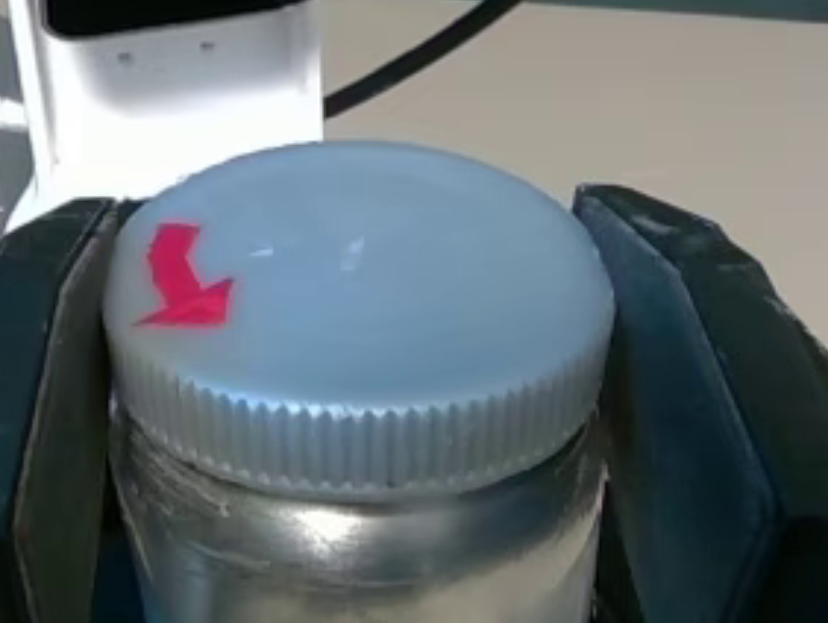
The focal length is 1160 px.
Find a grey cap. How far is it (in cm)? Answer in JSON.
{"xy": [365, 324], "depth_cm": 10.1}
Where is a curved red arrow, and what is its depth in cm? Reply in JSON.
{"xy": [189, 304], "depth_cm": 10.5}
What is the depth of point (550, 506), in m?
0.10
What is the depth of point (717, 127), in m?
0.60
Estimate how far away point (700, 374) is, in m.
0.09
